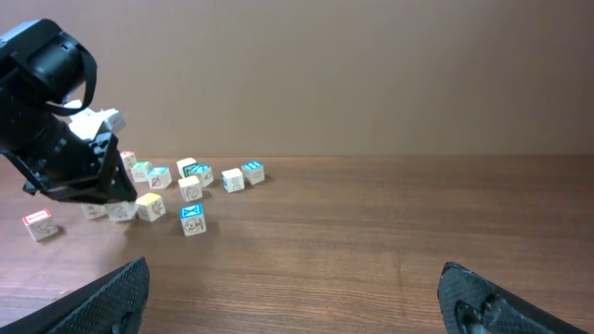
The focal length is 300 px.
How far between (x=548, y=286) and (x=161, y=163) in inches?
26.46

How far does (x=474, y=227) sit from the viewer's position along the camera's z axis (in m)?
0.40

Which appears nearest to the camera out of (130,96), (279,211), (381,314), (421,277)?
(381,314)

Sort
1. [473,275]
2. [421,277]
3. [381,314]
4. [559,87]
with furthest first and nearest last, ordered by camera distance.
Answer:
[559,87] > [421,277] > [381,314] > [473,275]

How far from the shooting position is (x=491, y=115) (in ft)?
1.87

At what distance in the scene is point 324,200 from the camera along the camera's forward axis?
1.573ft

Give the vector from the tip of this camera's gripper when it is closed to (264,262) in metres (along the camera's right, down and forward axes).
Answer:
(-0.035, 0.081, 0.267)

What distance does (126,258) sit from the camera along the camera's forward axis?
38.1 centimetres

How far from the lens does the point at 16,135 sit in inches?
11.26

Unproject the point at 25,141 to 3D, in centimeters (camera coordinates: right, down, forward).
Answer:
(-26.5, -2.4, 29.4)

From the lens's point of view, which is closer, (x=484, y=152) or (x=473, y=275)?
(x=473, y=275)

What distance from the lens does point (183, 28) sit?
1.846ft

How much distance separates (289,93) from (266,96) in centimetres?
4.6

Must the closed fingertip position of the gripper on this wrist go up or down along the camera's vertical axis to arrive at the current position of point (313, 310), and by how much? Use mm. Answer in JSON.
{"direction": "down", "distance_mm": 108}

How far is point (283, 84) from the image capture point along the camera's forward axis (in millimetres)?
589

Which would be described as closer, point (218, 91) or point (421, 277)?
point (421, 277)

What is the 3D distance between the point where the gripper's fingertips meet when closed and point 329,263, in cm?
27.3

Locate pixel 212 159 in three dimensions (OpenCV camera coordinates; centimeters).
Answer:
(-18.2, -1.5, 66.7)

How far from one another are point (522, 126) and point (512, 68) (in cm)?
11.8

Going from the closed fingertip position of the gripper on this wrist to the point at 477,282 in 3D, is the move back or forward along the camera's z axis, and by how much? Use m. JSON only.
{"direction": "back", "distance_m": 0.018}

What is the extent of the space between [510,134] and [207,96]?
607 mm

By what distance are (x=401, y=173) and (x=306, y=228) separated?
0.24 m

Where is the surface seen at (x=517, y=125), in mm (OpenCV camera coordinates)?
(428, -77, 572)

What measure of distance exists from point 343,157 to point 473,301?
1.844 feet

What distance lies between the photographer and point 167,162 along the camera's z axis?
658 millimetres

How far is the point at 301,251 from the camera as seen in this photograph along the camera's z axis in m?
0.38

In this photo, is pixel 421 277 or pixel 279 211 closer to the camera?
pixel 421 277
